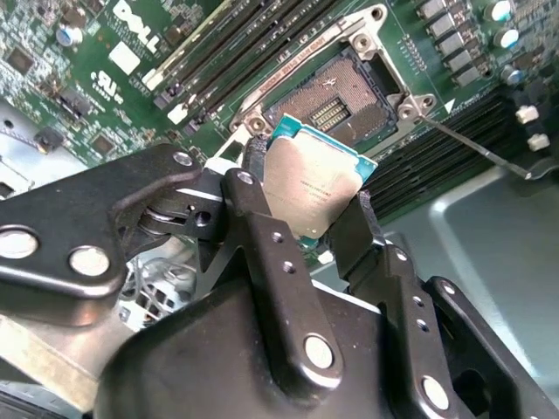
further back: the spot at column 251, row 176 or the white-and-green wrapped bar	Not in this picture
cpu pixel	column 317, row 170
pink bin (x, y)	Not in this picture
